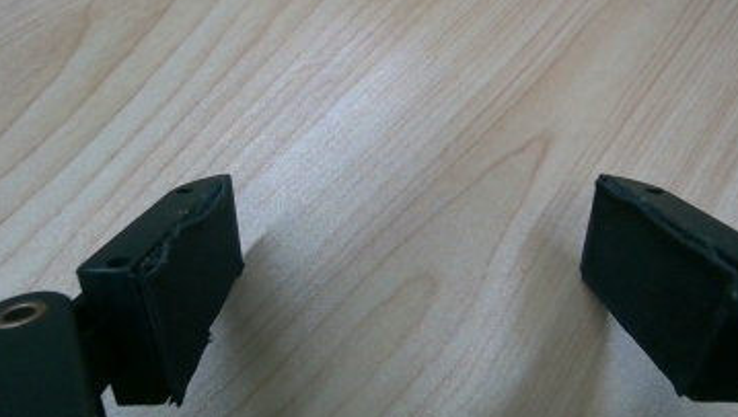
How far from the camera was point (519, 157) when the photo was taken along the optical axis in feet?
0.377

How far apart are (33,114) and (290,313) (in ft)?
0.299

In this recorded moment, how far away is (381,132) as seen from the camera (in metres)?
0.119

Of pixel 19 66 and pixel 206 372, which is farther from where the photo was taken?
pixel 19 66

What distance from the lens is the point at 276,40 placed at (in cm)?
13.2

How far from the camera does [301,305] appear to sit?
3.95 inches

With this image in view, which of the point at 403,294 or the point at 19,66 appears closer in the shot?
the point at 403,294

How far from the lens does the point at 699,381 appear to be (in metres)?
0.062

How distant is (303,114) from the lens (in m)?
0.121

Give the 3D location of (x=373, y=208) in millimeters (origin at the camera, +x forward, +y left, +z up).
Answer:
(110, -1, 0)

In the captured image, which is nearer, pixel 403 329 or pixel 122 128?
pixel 403 329

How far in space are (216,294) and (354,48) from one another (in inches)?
3.25

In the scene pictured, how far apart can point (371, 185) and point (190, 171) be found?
0.152ft

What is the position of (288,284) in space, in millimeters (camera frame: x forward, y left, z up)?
(102, 18, -17)

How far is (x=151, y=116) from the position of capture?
4.81 inches

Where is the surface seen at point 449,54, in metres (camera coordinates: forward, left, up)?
(0.129, -0.023, 0.045)

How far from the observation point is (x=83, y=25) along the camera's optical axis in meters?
0.136

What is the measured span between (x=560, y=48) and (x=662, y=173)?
46 millimetres

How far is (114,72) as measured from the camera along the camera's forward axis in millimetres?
128

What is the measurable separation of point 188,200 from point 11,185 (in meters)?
0.068

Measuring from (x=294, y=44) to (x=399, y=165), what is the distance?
0.050m
